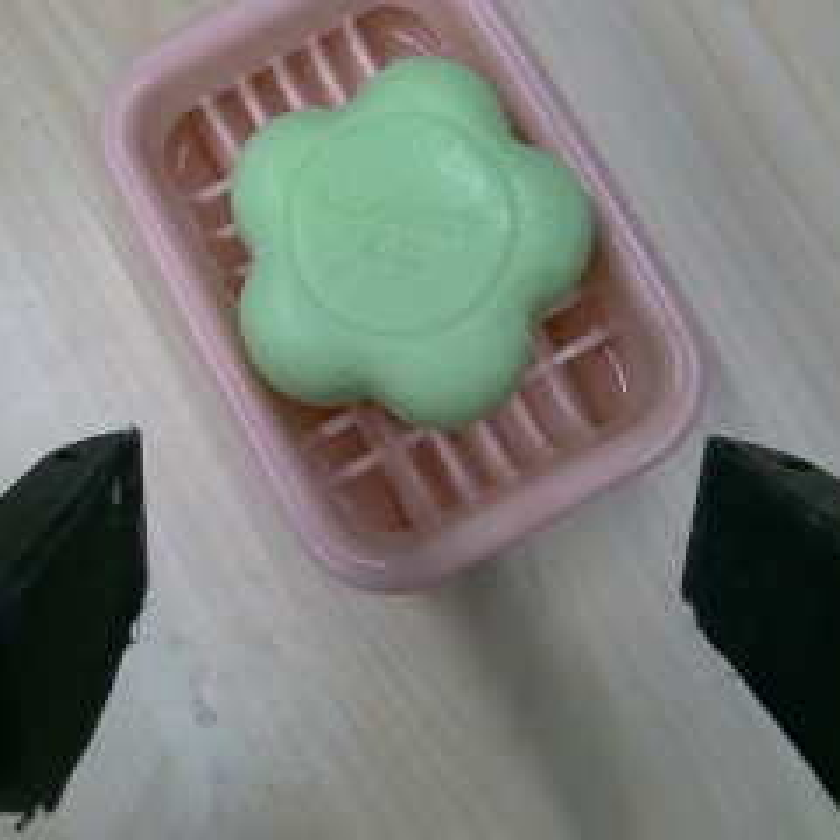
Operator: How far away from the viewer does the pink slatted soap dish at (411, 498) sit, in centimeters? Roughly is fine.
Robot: 15
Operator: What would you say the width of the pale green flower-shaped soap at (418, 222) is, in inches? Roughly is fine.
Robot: 2
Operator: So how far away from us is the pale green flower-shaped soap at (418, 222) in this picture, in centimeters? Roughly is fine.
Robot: 12
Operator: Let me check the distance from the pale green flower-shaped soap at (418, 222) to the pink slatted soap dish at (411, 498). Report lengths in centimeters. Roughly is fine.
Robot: 5
